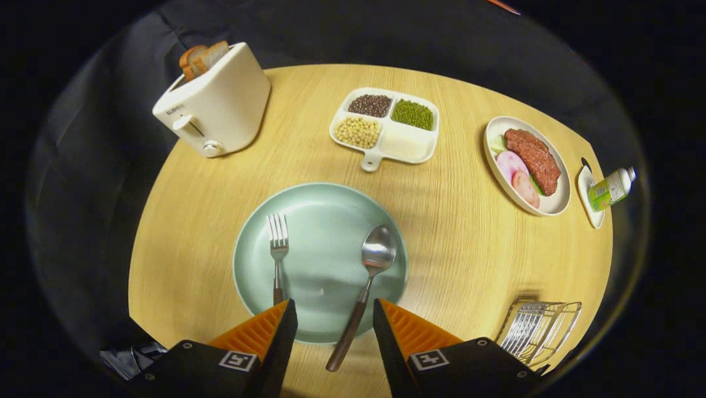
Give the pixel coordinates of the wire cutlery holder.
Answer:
(540, 330)

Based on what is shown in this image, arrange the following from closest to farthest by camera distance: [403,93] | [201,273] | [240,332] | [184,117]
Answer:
[240,332], [184,117], [201,273], [403,93]

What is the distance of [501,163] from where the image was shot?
27.2cm

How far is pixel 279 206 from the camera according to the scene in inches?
10.61

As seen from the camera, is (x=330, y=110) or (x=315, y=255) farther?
(x=330, y=110)

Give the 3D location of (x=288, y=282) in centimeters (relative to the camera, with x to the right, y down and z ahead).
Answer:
(-7.9, 11.8, 23.9)

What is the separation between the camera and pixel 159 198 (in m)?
0.31

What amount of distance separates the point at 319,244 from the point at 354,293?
3.25 inches

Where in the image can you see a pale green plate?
[317,201]

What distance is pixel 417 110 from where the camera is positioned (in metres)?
0.33

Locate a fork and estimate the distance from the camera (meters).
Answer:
(278,251), 0.251 meters

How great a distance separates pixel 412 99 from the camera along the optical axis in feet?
1.13

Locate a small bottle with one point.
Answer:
(610, 188)

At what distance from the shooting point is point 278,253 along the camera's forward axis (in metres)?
0.25

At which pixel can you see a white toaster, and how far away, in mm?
(216, 104), 224 mm

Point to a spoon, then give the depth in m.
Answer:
[369,279], 0.233 m

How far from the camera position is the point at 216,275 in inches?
9.88

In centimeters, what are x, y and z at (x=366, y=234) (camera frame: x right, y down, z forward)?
(1.7, 4.9, 25.9)

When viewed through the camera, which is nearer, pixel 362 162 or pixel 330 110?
pixel 362 162

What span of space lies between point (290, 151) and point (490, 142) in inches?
13.26

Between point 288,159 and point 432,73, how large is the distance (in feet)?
1.44

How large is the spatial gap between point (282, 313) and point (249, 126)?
32.5cm

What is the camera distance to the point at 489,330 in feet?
0.66
